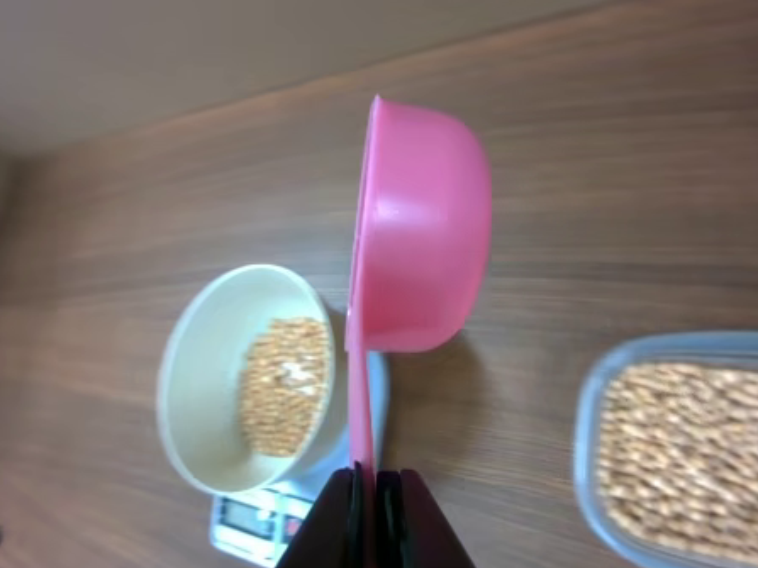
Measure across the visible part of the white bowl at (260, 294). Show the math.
Physical size ≈ 16.5 cm
Opposite edges: (251, 265), (251, 489)
Size in the image = 489 - 265 = 224 px
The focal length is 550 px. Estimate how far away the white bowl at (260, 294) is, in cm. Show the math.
Depth = focal length * physical size / size in the image = 550 * 16.5 / 224 = 40.5 cm
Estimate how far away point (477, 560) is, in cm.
37.2
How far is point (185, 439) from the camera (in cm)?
42.3
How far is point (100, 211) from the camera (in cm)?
77.6
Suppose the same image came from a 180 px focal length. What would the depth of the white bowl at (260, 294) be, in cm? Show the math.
Depth = focal length * physical size / size in the image = 180 * 16.5 / 224 = 13.3 cm
